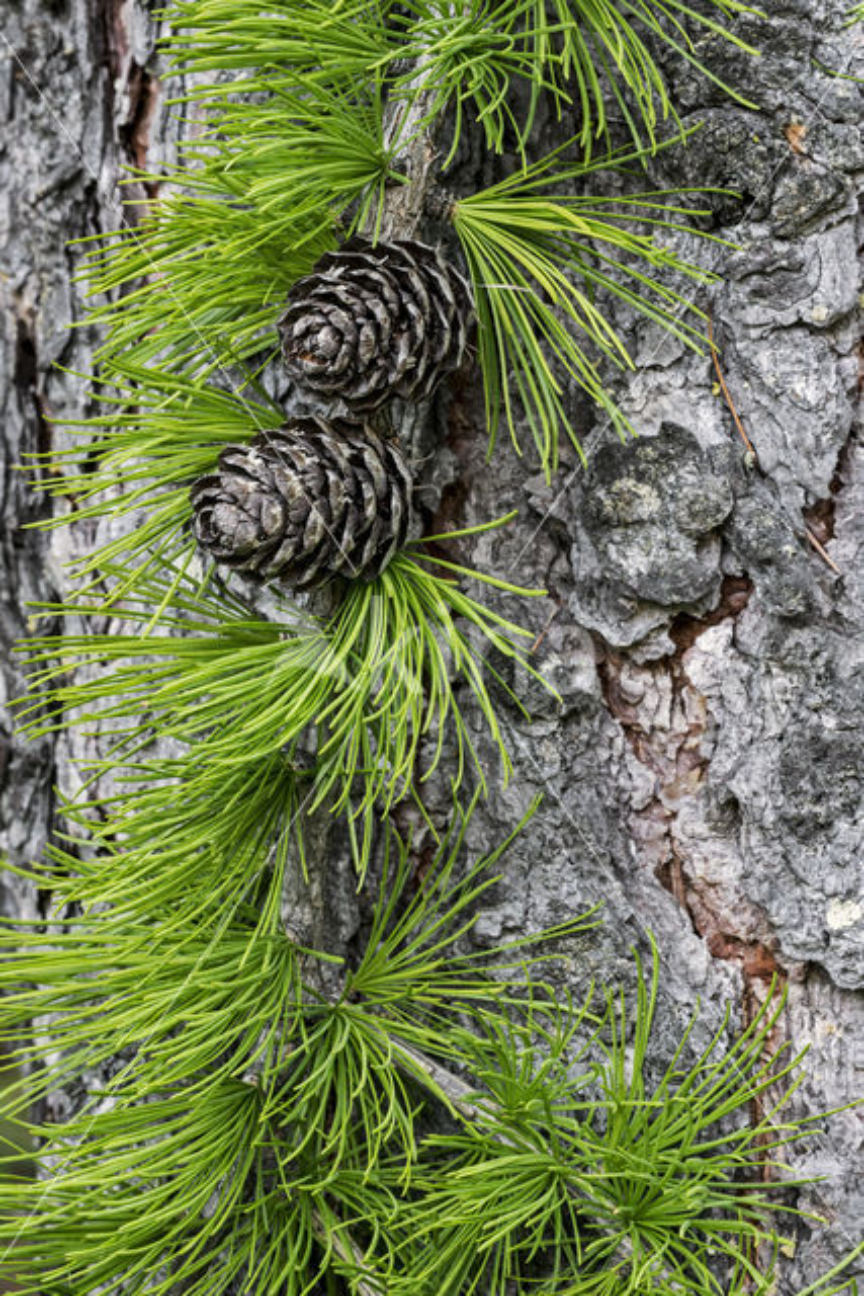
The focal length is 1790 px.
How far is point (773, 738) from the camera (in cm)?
29.6
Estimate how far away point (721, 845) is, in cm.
30.2
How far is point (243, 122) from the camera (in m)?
0.273
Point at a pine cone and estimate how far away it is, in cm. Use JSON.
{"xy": [306, 505], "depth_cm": 26.8}
